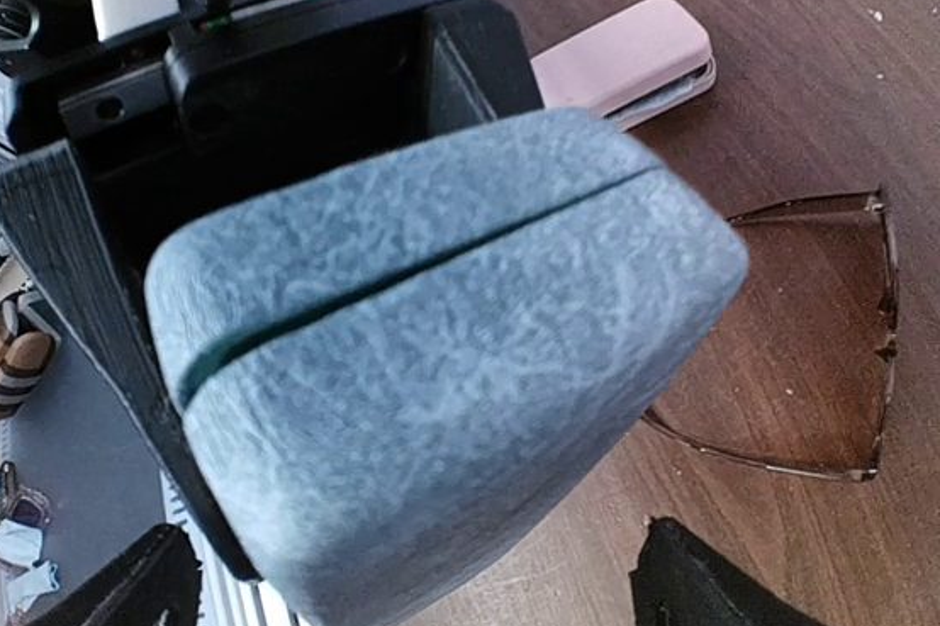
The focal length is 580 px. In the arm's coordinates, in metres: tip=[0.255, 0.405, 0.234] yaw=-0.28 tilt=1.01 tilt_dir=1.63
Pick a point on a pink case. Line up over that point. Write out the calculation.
Pink case: pixel (640, 61)
Where the gripper would land: (614, 538)
Gap right in the picture ~ 0.072 m
Gap up in the picture ~ 0.260 m
Picture right, in the arm's axes = (cos(yaw), sin(yaw)) = (cos(-0.28), sin(-0.28)) = (0.961, -0.276)
Picture up, in the arm's axes = (-sin(yaw), cos(yaw)) = (0.276, 0.961)
Move = gap right * picture right + gap up * picture up = 0.072 * (0.961, -0.276) + 0.260 * (0.276, 0.961) = (0.141, 0.230) m
Target = tip + move = (0.255, 0.405) + (0.141, 0.230) = (0.396, 0.635) m
Distance to move = sqrt(0.141**2 + 0.230**2) = 0.270 m
Lined up to begin with (within 0.02 m)? 0.270 >= 0.02, so no
